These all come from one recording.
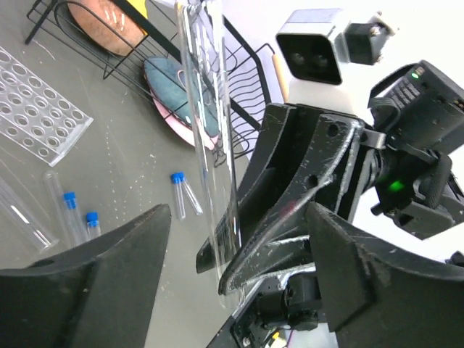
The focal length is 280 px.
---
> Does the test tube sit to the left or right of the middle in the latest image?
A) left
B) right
A
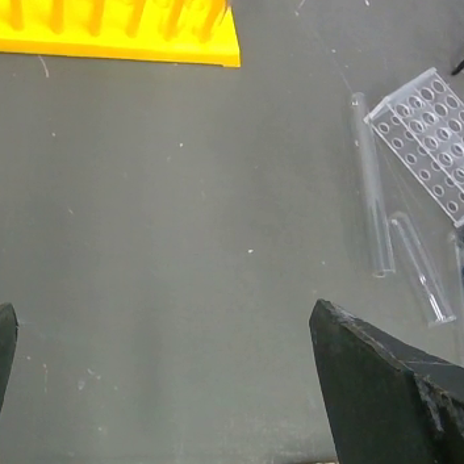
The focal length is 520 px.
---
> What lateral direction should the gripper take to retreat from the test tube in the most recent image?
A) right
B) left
B
